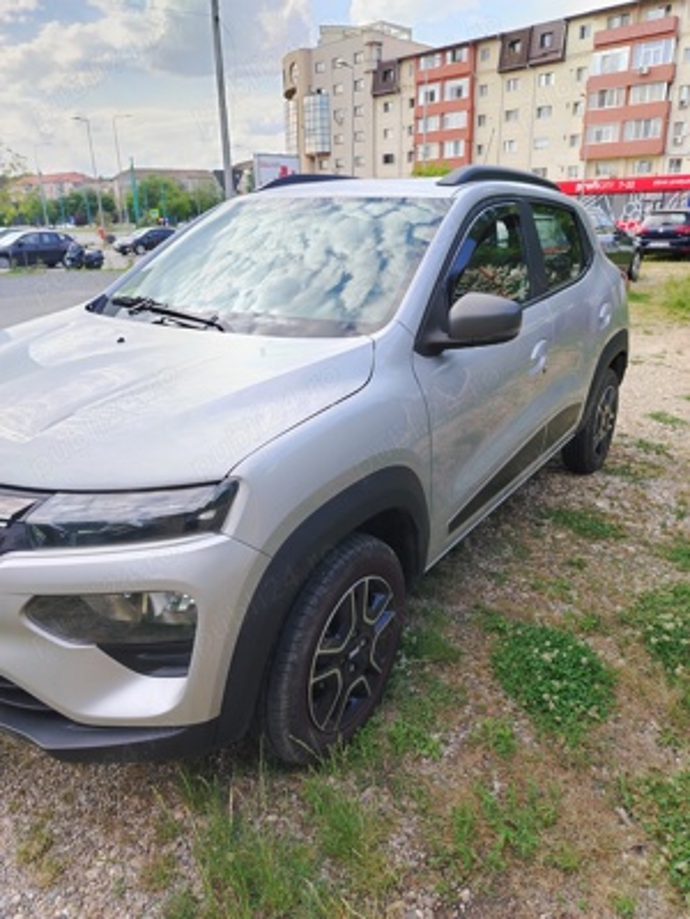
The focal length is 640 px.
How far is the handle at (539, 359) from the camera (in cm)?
241.1
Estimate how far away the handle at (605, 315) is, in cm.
309.1
